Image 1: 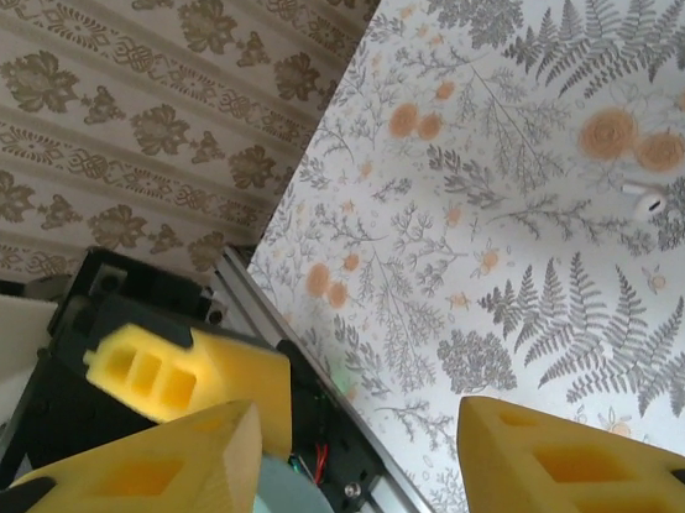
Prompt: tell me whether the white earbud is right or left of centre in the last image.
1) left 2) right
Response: 2) right

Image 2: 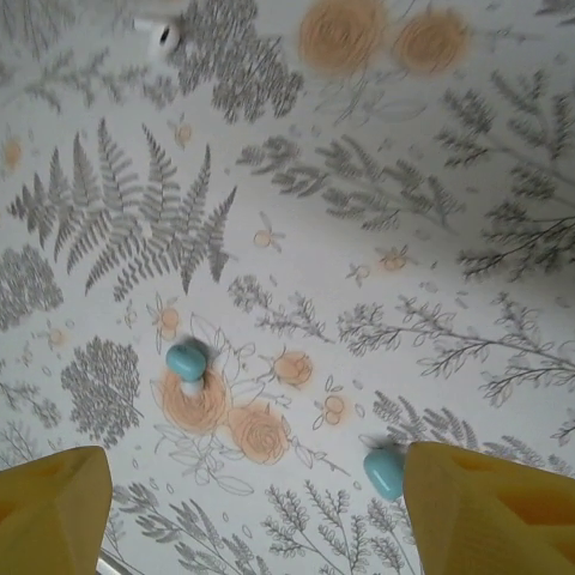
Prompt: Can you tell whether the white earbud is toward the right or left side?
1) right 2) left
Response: 2) left

